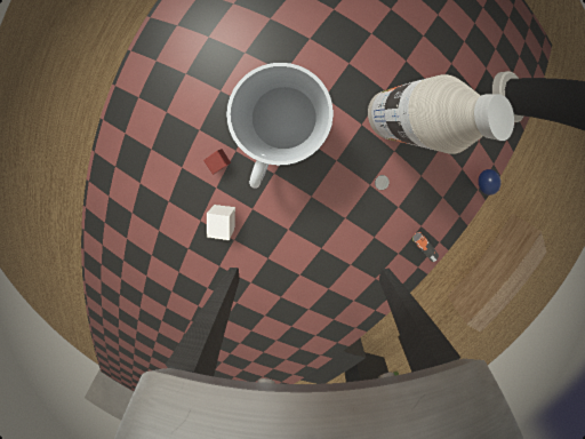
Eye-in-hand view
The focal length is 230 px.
**Find the distance between the mug at (279, 116) and the block at (221, 222). Report lengths in mm.**
153 millimetres.

**Which of these is closer to the viewer: the spot at (353, 14) or the battery at (425, 246)?**
The spot at (353, 14).

**So how far away from us is the ball at (489, 182) in this picture (mm)?**
253 millimetres.

**the depth at the bottle at (440, 114) (mm)?**
126 millimetres.

